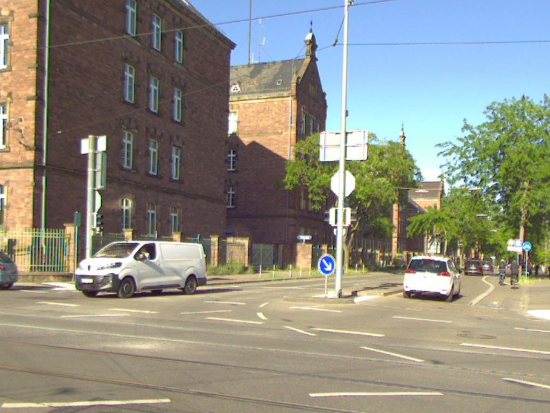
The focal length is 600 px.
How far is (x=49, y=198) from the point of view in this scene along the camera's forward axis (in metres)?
30.0

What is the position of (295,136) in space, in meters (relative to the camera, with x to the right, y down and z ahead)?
(2.15, -6.80, 61.71)

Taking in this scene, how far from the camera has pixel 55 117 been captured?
101 ft

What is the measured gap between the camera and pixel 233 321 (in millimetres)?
12689

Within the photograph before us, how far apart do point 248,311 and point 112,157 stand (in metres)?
22.2

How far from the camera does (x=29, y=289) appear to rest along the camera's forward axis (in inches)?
884

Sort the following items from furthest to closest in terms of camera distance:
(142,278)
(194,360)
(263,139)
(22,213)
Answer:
(263,139), (22,213), (142,278), (194,360)

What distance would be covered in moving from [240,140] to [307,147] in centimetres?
806

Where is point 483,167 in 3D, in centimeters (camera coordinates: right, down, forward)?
(1852, -326, 5315)

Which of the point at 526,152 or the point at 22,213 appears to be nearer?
the point at 22,213

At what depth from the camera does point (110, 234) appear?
34.3 metres

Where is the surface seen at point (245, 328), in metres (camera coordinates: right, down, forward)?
(-0.60, 2.33, 11.73)

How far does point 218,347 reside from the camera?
9342 millimetres

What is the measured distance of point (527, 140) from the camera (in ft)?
168

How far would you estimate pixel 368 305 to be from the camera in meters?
17.9

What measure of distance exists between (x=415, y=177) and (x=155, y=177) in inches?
1157

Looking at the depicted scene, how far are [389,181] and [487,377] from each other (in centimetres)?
4967

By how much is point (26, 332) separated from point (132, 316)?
2841mm

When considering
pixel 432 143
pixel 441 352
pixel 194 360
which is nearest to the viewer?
pixel 194 360

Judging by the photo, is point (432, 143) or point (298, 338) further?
point (432, 143)

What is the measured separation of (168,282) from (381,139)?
43.5 m

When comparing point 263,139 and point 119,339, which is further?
point 263,139

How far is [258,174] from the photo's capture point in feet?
204
